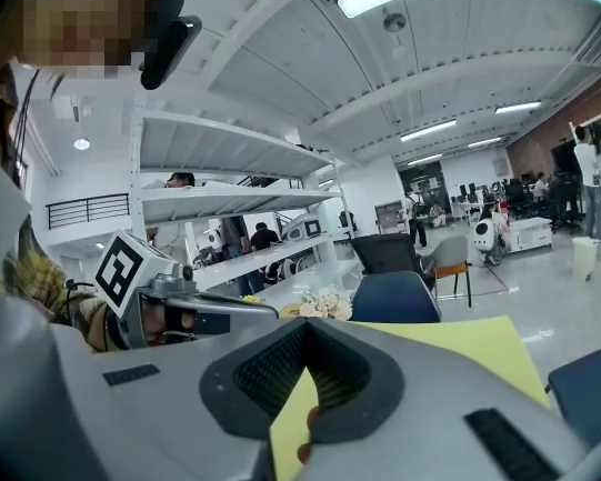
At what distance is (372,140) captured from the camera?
3.717 metres

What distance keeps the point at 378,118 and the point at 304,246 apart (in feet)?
10.514

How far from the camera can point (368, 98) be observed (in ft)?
6.414

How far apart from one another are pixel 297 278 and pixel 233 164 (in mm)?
1344

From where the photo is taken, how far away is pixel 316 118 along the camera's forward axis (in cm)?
250.0

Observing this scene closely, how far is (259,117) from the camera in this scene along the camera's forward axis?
1.832 metres

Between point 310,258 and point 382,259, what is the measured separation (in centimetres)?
158.6

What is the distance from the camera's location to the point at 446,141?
369.2 centimetres

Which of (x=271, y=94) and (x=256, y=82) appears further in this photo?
(x=271, y=94)

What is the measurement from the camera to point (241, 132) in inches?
37.55

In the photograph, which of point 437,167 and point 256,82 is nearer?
point 256,82

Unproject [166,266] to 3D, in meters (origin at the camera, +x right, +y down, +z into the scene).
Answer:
(-0.146, 0.028, 0.154)

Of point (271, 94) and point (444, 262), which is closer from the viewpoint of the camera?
point (444, 262)

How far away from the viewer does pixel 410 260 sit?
99.5cm

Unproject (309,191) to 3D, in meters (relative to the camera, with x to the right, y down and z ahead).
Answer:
(0.077, -0.427, 1.424)

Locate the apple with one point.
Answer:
(303, 453)

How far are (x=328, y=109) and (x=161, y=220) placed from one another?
278.1 centimetres

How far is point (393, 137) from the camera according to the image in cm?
358.0
